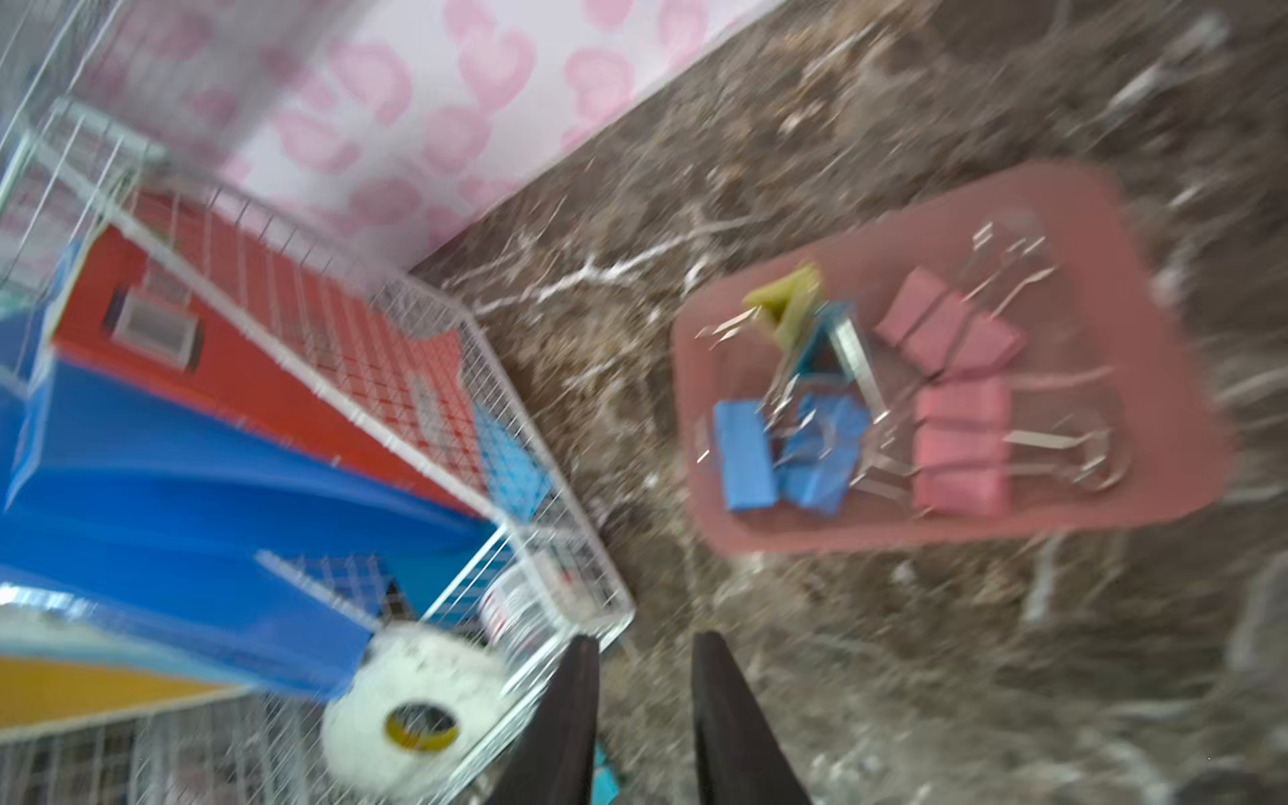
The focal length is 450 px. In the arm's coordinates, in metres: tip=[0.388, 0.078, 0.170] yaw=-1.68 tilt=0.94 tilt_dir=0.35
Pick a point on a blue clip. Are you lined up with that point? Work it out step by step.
Blue clip: pixel (748, 484)
Where the gripper would land, going straight down: (809, 617)
Gap right in the image ≈ -0.015 m
Gap up in the image ≈ 0.057 m
Image right, in the arm's axes = (cos(yaw), sin(yaw)) = (cos(-1.68), sin(-1.68)) = (-0.109, -0.994)
Image up, in the arm's axes = (-sin(yaw), cos(yaw)) = (0.994, -0.109)
Move = gap right × image right + gap up × image up = -0.015 × (-0.109, -0.994) + 0.057 × (0.994, -0.109) = (0.058, 0.009) m
New position = tip + move = (0.388, 0.078) + (0.058, 0.009) = (0.446, 0.087) m
Distance to move = √(0.058² + 0.009²) = 0.059 m
Lined up (within 0.02 m)? 0.059 ≥ 0.02, so no
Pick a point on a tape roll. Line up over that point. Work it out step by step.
Tape roll: pixel (422, 702)
Where the gripper would land, going straight down: (809, 617)
Gap right in the image ≈ -0.219 m
Gap up in the image ≈ -0.050 m
Image right, in the arm's axes = (cos(yaw), sin(yaw)) = (cos(-1.68), sin(-1.68)) = (-0.109, -0.994)
Image up, in the arm's axes = (-sin(yaw), cos(yaw)) = (0.994, -0.109)
Move = gap right × image right + gap up × image up = -0.219 × (-0.109, -0.994) + (-0.050) × (0.994, -0.109) = (-0.026, 0.223) m
New position = tip + move = (0.388, 0.078) + (-0.026, 0.223) = (0.362, 0.301) m
Distance to move = √((-0.026)² + 0.223²) = 0.225 m
Already lined up (within 0.02 m)? 0.225 ≥ 0.02, so no
